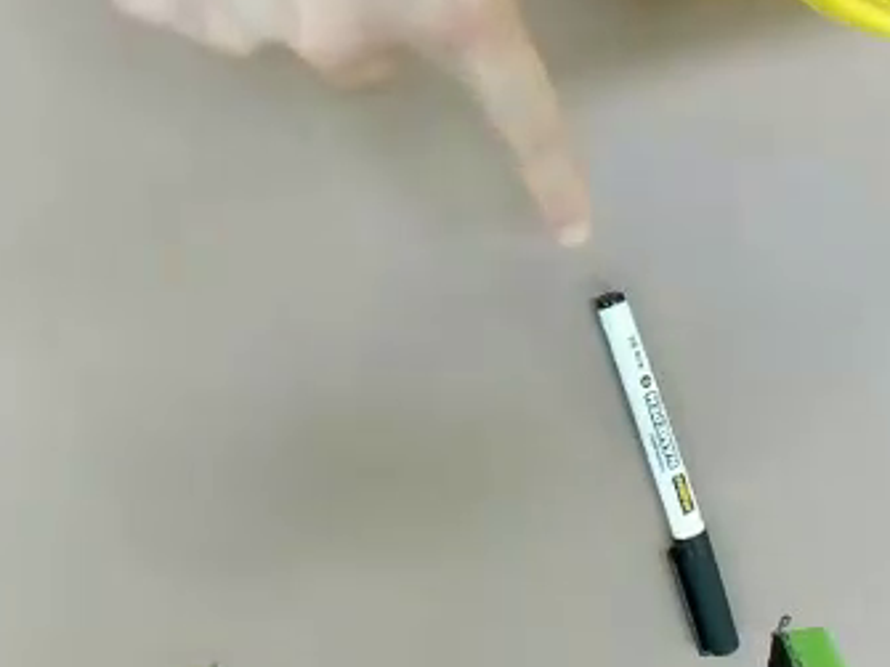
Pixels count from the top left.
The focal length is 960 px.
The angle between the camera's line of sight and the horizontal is 80°.
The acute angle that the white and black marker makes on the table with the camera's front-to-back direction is 25°.
